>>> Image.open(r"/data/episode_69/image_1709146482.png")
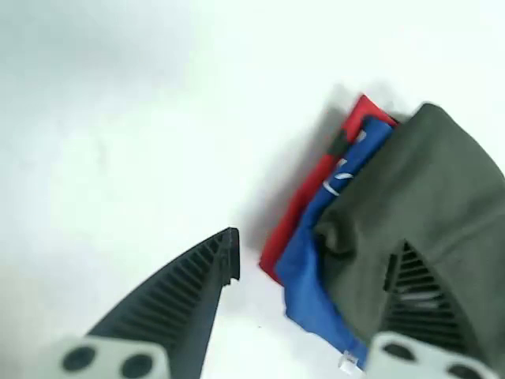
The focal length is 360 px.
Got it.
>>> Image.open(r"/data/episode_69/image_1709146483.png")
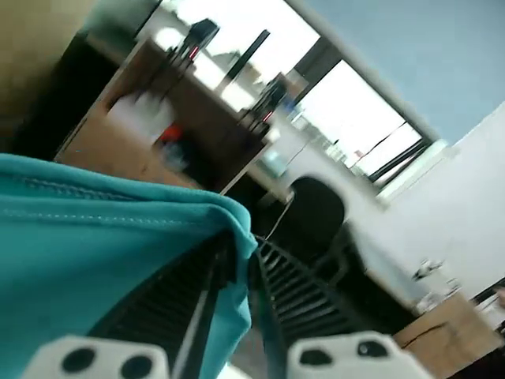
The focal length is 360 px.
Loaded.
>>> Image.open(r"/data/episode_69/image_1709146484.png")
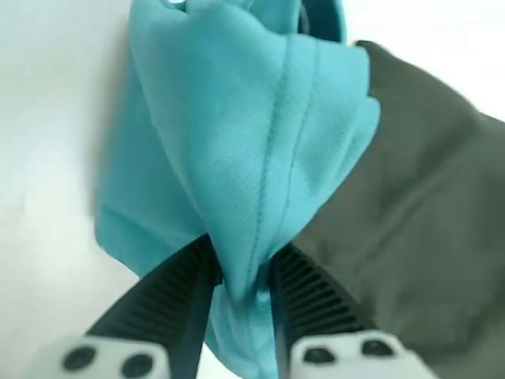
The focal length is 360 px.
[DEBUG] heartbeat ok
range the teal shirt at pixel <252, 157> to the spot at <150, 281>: 4.5 cm
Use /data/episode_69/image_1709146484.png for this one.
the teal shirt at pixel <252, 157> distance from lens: 10.0 cm
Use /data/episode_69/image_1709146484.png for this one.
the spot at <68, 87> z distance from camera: 21.8 cm
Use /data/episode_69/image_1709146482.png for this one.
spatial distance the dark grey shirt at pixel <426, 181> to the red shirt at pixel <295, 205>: 7.9 cm
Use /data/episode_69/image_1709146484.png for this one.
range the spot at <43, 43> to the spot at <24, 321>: 18.4 cm
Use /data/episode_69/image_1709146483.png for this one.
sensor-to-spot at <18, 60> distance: 145.2 cm
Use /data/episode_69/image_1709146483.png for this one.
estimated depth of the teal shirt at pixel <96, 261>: 13.4 cm
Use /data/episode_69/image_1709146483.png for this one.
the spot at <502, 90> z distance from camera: 243.6 cm
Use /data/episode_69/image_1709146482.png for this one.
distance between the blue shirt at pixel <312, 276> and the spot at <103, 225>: 14.5 cm
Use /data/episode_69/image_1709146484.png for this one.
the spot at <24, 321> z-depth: 24.7 cm
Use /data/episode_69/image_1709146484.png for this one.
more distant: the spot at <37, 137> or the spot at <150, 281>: The spot at <37, 137>
